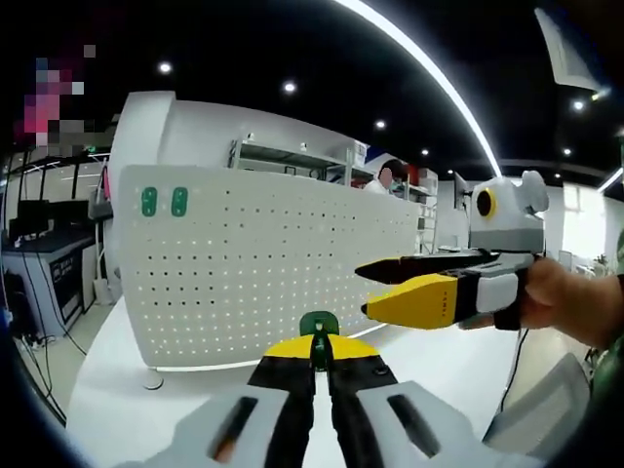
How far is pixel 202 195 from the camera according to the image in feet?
0.90

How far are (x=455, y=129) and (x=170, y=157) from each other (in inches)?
180.32

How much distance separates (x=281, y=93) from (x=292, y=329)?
3.06m

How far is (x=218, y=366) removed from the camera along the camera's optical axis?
1.049 feet

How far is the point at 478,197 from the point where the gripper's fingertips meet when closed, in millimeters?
171

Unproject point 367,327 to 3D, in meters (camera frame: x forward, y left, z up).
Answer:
(0.520, -0.137, -0.243)

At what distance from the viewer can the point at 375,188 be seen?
66.84 inches

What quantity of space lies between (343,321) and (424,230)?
457.3 cm

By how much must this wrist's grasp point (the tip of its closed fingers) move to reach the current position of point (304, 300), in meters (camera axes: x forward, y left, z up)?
(0.274, 0.022, -0.073)

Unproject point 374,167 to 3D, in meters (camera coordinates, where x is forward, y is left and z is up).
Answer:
(3.831, -1.151, 1.429)

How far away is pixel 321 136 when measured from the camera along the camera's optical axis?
3138mm

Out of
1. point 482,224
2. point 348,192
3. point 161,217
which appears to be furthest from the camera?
point 348,192

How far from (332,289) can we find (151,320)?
367 mm

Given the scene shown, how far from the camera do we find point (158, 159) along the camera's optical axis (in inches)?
70.64

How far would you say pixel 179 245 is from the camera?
26.5 cm

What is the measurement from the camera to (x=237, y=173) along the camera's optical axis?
0.977 feet

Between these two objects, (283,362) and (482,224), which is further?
(482,224)

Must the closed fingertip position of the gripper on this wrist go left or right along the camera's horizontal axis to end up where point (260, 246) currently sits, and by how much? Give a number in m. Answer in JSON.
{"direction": "left", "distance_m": 0.092}

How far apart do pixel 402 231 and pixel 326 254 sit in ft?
0.84

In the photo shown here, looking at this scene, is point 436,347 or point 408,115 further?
point 408,115

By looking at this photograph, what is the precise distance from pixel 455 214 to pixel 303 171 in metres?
4.29

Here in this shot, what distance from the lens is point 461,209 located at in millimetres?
1750

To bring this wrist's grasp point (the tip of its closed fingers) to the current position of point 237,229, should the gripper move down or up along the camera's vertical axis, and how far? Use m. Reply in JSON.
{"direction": "up", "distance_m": 0.065}

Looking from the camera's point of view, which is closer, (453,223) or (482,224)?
(482,224)

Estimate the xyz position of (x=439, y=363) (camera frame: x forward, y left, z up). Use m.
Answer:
(0.355, -0.286, -0.291)

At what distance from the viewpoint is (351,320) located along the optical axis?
0.48m

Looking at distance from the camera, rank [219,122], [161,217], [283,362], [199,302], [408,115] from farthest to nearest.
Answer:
[408,115] > [219,122] > [199,302] > [161,217] > [283,362]
